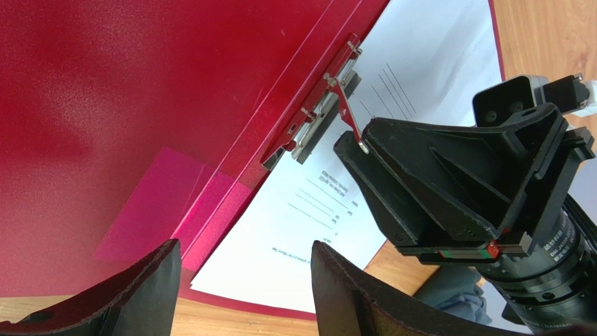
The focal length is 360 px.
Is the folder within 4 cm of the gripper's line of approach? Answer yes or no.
No.

